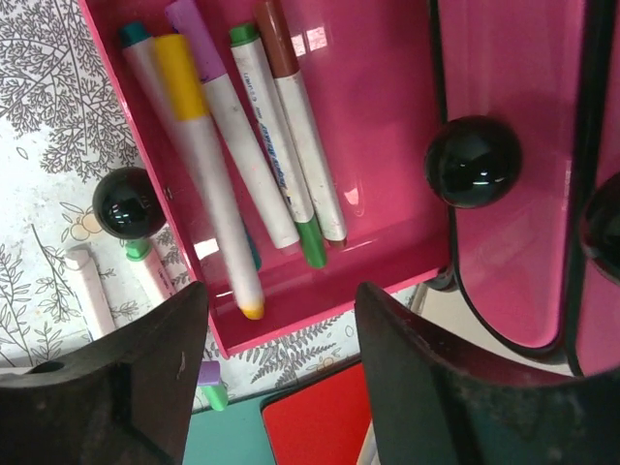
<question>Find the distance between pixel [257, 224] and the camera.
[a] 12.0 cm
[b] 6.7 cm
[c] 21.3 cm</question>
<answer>c</answer>
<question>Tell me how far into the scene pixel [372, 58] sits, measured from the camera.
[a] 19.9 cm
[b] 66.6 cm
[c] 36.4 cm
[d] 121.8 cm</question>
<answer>a</answer>
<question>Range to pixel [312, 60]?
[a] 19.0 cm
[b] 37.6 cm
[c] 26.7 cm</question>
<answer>a</answer>
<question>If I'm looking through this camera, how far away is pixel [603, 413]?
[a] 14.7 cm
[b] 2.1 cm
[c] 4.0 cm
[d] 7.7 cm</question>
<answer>c</answer>
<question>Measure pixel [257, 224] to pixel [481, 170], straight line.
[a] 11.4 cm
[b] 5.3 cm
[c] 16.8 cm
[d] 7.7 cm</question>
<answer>a</answer>
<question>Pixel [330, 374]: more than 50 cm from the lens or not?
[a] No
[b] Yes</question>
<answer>a</answer>
